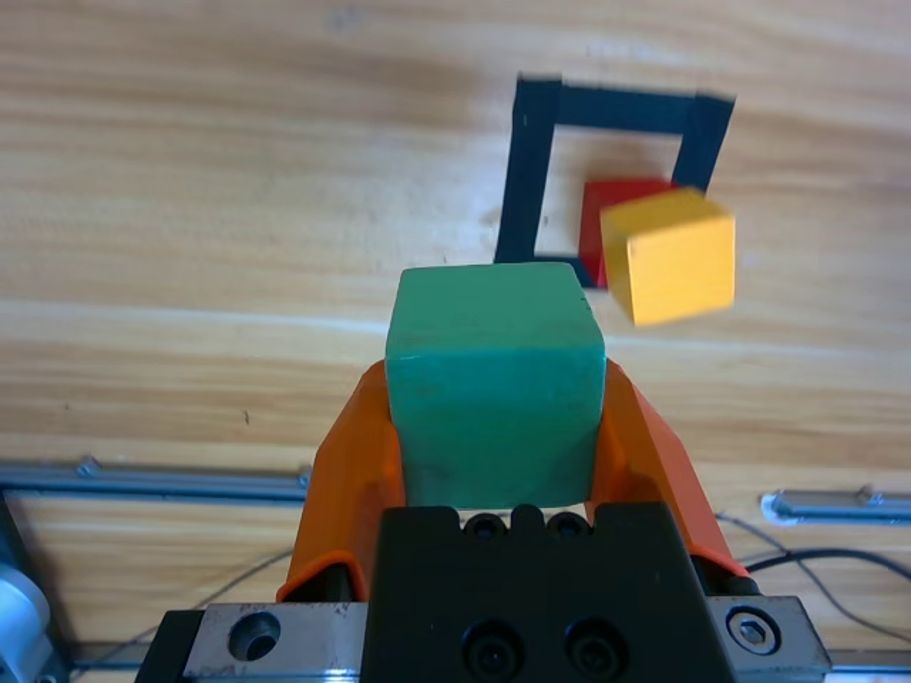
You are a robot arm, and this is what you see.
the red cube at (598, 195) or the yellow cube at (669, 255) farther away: The red cube
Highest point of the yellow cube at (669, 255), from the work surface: 0.080 meters
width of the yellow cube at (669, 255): 0.050 meters
